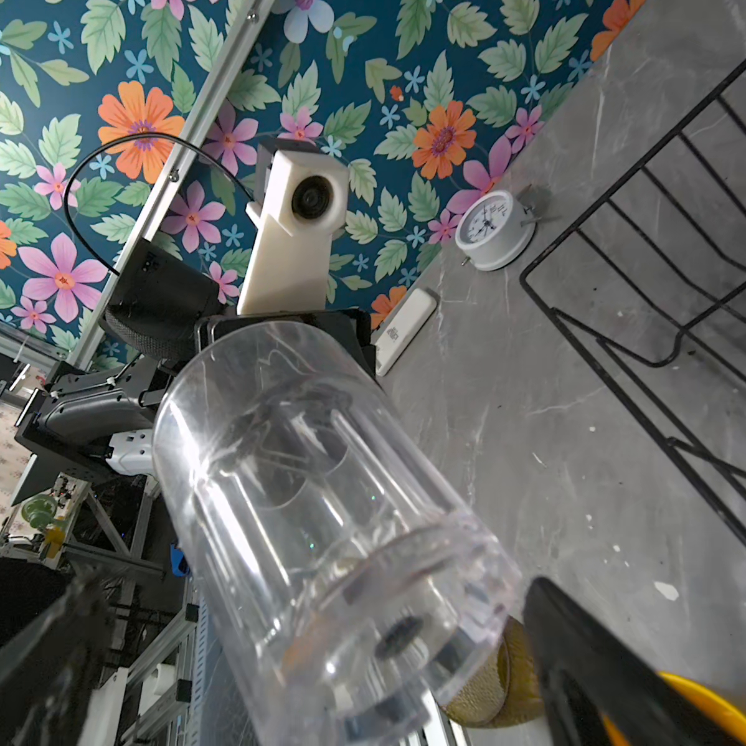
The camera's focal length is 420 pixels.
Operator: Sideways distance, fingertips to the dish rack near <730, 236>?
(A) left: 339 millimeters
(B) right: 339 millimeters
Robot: B
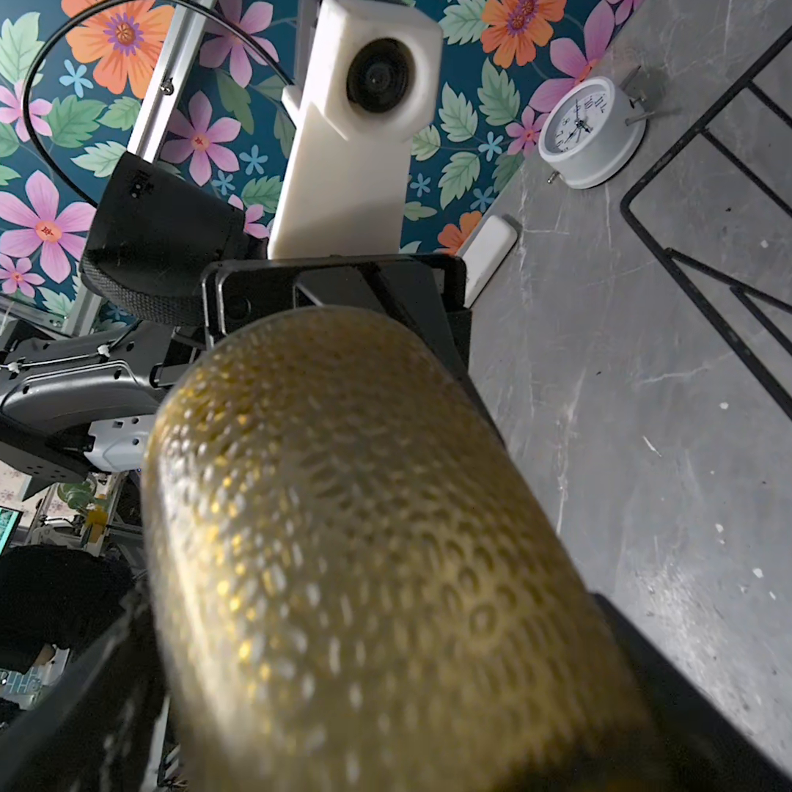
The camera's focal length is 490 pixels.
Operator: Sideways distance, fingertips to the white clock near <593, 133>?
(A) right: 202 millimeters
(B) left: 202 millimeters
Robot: A
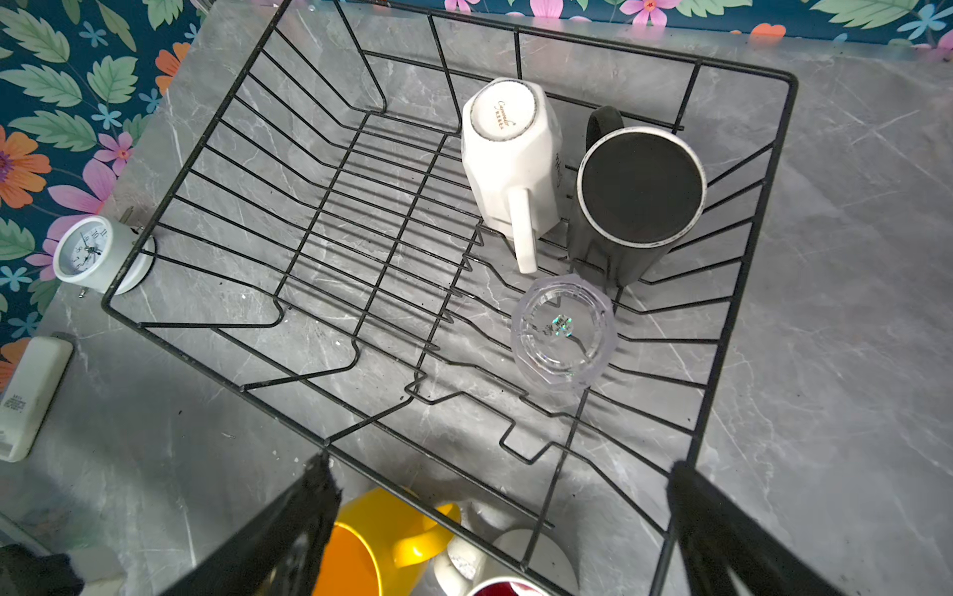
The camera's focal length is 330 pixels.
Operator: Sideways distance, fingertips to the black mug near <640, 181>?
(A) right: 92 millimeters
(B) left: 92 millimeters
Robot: A
